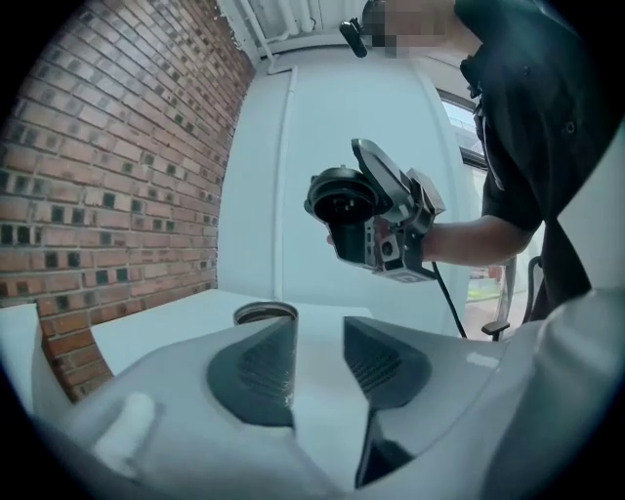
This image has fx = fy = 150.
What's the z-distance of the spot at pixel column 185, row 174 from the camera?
19.6 inches
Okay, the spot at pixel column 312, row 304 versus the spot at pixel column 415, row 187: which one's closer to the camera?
the spot at pixel column 415, row 187
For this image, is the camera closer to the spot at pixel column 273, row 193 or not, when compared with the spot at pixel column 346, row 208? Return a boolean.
false
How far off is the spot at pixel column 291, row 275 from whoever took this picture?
27.4 inches
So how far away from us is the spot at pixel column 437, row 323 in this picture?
22.8 inches
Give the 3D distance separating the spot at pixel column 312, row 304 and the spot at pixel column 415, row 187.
25.5 inches
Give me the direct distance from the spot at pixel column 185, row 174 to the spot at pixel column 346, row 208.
29.9 inches
